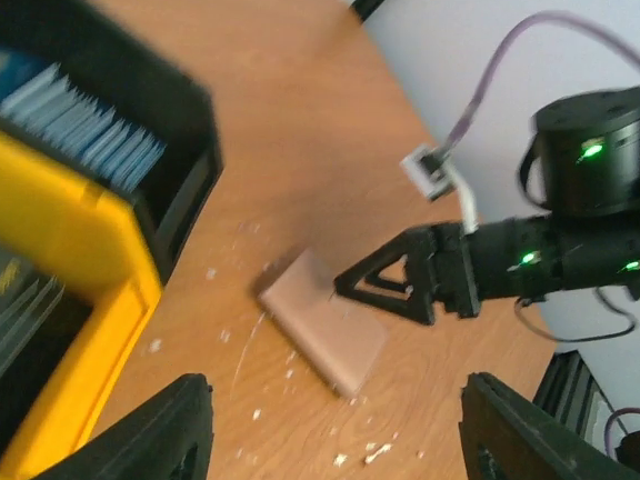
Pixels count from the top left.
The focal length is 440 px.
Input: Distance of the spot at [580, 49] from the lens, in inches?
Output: 25.2 in or so.
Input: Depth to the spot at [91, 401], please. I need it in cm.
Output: Around 19.3 cm.
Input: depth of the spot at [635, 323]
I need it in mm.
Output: Close to 649 mm.
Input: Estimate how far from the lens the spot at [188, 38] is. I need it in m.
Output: Around 0.432 m.
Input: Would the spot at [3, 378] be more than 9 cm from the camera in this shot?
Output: yes
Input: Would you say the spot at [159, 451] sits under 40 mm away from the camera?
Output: no
